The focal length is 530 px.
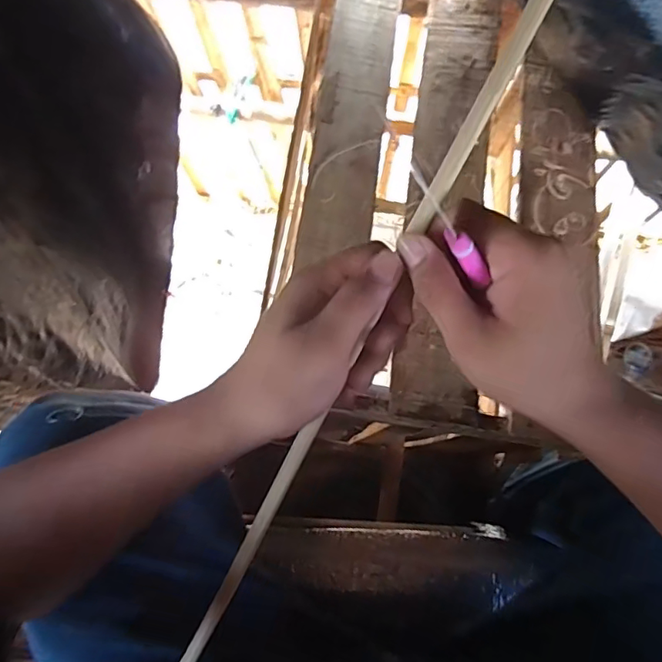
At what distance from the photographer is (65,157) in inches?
32.79

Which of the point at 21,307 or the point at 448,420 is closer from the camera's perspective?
the point at 448,420

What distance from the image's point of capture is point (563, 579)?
0.45 m

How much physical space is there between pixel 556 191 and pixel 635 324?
58.7 centimetres

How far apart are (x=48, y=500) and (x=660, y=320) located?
104.4cm

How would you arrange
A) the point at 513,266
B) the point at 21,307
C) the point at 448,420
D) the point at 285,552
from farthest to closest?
1. the point at 21,307
2. the point at 285,552
3. the point at 448,420
4. the point at 513,266

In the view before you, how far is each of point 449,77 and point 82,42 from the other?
54.6cm

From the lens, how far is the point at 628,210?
1.00 meters

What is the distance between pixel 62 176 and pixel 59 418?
22.24 inches

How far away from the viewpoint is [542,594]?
1.518ft

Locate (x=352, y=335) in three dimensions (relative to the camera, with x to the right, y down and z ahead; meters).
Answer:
(0.011, 0.003, 0.269)

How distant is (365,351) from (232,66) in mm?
855

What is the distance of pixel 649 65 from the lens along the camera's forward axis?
1.511 feet

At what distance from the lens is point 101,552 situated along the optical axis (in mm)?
319

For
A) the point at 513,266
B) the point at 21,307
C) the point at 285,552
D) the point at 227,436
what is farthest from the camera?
the point at 21,307

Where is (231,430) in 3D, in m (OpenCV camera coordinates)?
(-0.053, 0.054, 0.280)

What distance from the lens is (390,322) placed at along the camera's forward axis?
0.29 meters

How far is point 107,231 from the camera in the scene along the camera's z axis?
909 mm

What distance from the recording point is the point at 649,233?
0.97m

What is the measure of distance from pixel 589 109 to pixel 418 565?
1.811ft

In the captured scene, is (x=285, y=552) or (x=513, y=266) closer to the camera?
(x=513, y=266)

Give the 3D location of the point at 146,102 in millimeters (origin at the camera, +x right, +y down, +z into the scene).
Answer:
(-244, -300, 729)

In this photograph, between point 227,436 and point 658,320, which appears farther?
point 658,320
